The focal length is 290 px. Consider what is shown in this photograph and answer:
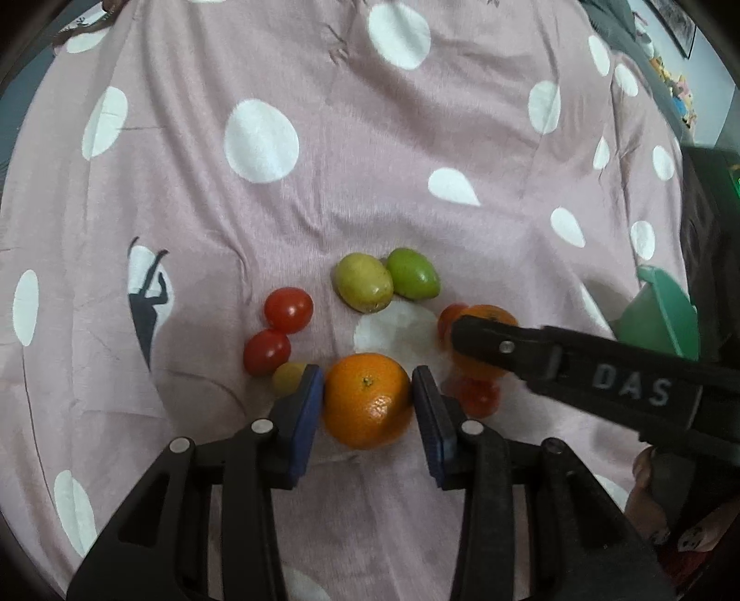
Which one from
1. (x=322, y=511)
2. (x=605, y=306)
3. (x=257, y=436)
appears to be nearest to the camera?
(x=257, y=436)

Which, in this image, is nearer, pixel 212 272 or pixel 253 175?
pixel 212 272

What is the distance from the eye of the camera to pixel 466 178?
28.1cm

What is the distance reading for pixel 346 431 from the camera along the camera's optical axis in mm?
105

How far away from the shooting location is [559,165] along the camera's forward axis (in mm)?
302

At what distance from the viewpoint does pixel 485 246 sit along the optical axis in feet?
0.772

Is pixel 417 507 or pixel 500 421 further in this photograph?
pixel 500 421

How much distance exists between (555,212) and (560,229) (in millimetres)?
28

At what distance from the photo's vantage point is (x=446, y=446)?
0.070m

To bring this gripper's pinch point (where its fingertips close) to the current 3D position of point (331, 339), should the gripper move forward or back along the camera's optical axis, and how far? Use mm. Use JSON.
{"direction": "forward", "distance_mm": 49}

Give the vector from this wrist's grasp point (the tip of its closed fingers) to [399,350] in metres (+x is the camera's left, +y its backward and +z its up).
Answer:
(-0.019, -0.052, 0.004)

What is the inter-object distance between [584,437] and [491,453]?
0.162 m

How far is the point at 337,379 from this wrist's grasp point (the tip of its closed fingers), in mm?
23

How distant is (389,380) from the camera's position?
0.368 ft

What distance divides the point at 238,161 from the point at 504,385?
24.8 centimetres

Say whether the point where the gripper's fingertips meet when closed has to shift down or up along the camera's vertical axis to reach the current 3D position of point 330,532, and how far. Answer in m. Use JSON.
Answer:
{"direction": "down", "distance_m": 0.075}

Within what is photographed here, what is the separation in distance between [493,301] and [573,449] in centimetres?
13.4

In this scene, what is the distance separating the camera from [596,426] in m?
0.150

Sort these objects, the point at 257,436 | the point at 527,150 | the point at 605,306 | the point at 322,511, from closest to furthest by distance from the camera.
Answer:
the point at 257,436 < the point at 322,511 < the point at 605,306 < the point at 527,150

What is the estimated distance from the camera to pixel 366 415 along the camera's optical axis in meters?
0.104

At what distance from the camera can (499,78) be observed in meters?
0.202

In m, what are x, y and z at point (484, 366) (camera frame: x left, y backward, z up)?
(-0.052, -0.119, -0.029)

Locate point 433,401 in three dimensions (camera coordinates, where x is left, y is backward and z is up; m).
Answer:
(-0.021, -0.092, -0.034)

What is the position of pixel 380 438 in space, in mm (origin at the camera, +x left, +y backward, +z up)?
(-4, -105, -55)

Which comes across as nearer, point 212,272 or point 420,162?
point 212,272

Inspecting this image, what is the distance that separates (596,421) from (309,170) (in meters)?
0.298

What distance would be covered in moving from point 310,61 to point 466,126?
16.4 centimetres
